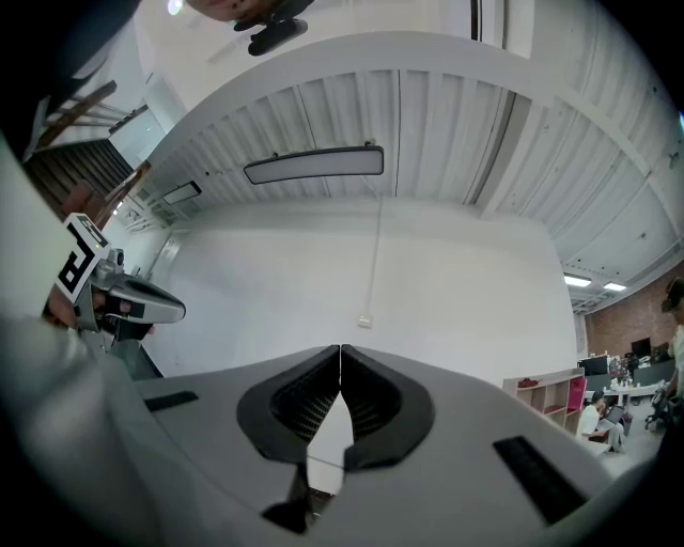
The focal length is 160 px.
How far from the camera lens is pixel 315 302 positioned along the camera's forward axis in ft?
3.816

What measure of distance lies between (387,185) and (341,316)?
129.0cm

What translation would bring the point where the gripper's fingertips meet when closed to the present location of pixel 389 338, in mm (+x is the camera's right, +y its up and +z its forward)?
(312, -392, 847)

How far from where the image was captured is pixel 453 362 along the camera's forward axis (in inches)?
31.20

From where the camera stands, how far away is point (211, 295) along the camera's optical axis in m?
1.402

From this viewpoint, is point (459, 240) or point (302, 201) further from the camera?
point (302, 201)

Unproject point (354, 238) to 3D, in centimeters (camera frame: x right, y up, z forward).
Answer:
(11.1, 25.3, 137.5)

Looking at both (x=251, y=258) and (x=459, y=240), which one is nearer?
(x=459, y=240)

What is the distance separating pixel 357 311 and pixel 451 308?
2.122 feet

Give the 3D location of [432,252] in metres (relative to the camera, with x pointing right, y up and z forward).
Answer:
(0.717, 0.121, 1.173)

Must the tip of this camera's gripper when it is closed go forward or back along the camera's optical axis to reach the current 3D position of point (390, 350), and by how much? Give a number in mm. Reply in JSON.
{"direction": "forward", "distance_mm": 807}

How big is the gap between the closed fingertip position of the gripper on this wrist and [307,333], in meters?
1.064

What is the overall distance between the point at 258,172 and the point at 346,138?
2.626ft

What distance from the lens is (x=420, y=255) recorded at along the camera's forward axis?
46.39 inches

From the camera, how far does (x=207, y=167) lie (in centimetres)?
154.9

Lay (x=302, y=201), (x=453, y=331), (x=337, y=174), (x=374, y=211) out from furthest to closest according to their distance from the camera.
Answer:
(x=302, y=201)
(x=374, y=211)
(x=337, y=174)
(x=453, y=331)

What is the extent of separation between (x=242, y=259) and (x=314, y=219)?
87.0 cm

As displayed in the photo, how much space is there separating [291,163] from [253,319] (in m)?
1.258

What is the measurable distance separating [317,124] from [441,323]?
68.91 inches

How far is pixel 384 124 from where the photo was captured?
0.960m

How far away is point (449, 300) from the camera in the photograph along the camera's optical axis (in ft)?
3.205

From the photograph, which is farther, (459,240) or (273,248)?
(273,248)

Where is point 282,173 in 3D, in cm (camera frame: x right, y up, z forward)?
(-47.5, 76.6, 115.9)

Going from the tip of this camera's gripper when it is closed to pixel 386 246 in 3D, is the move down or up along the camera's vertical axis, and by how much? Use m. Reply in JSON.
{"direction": "up", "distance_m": 0.230}

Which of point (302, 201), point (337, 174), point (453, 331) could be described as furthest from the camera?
point (302, 201)

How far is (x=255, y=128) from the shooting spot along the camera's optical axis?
111.1cm

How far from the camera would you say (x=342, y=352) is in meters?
0.097
